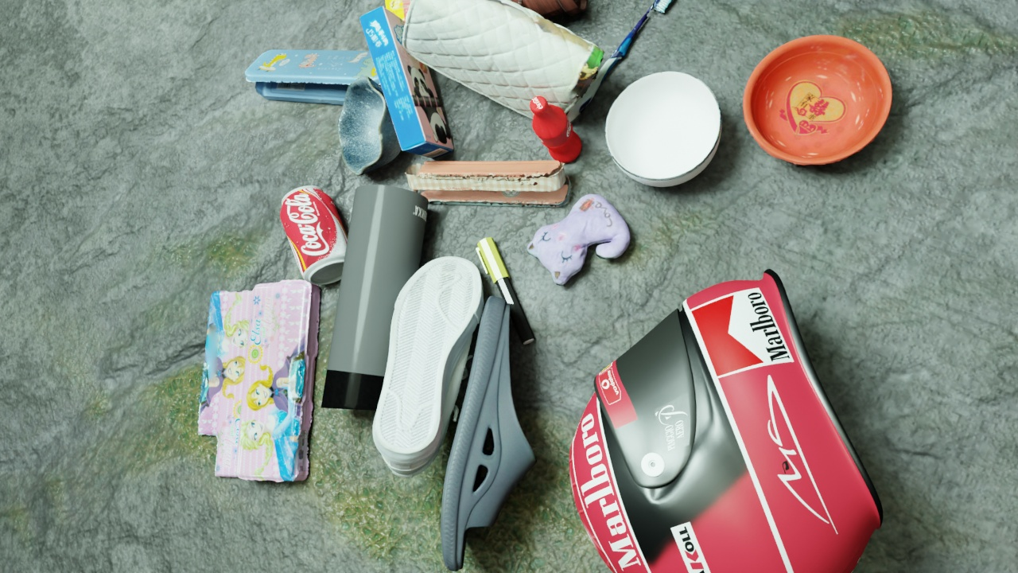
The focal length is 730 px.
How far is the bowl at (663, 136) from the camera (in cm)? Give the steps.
Edge pixels: (604, 129), (721, 129)
Real size across the line of sight ≈ 11.8 cm
Size in pixels = 721 - 604 = 117 px
Depth = focal length * real size / size in pixels = 730 * 11.8 / 117 = 73.6 cm
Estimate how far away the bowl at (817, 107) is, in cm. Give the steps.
Edge pixels: (742, 100), (892, 99)
Real size across the line of sight ≈ 14.5 cm
Size in pixels = sqrt((892 - 742)^2 + (100 - 99)^2) = 150 px
Depth = focal length * real size / size in pixels = 730 * 14.5 / 150 = 70.6 cm
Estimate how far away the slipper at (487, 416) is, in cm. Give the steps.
Edge pixels: (508, 305), (449, 569)
Real size across the line of sight ≈ 27.0 cm
Size in pixels = sqrt((508 - 449)^2 + (569 - 305)^2) = 271 px
Depth = focal length * real size / size in pixels = 730 * 27.0 / 271 = 72.7 cm
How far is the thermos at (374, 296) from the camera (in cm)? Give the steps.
Edge pixels: (392, 185), (357, 409)
Real size across the line of sight ≈ 24.8 cm
Size in pixels = sqrt((392 - 357)^2 + (409 - 185)^2) = 227 px
Depth = focal length * real size / size in pixels = 730 * 24.8 / 227 = 79.8 cm
